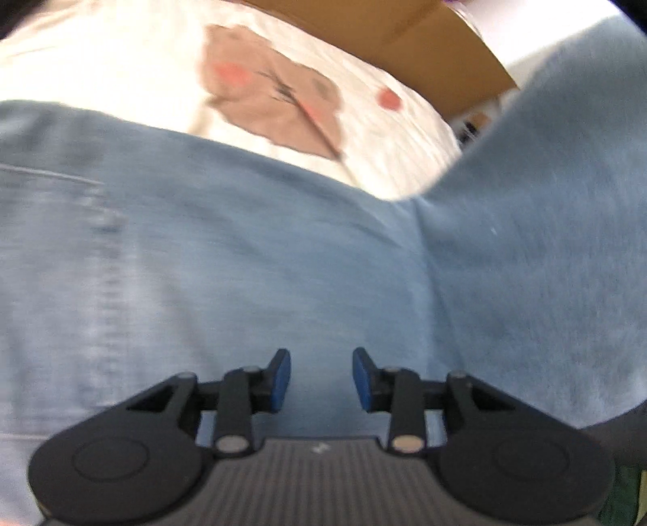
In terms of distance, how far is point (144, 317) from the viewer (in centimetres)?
13.4

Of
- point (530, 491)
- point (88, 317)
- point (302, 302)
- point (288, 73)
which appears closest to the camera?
point (530, 491)

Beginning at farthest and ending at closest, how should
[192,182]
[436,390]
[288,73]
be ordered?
[288,73] > [192,182] > [436,390]

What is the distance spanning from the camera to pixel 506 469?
4.5 centimetres

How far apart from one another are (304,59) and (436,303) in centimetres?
35.5

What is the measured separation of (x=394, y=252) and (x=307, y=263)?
0.353 feet

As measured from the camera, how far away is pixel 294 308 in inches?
7.64

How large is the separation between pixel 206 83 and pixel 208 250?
174 millimetres

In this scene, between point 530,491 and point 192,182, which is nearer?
point 530,491

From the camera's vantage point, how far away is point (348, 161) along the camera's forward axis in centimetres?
31.0

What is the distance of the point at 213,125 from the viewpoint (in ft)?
0.689

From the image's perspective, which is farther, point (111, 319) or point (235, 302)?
point (235, 302)

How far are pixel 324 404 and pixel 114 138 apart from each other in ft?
0.718

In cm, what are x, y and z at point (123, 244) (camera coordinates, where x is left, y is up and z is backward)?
(10.6, 2.2, -13.2)

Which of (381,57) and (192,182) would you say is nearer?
(192,182)

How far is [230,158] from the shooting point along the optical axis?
0.184 metres

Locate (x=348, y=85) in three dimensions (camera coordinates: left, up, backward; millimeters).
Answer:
(-36, 293, -367)

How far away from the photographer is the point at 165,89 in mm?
187

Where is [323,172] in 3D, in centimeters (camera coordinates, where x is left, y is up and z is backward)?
(0.0, 11.2, -28.2)

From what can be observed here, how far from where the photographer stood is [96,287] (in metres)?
0.119

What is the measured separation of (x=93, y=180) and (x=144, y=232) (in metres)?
0.046

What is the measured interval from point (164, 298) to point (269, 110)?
213mm

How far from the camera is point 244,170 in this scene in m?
0.191
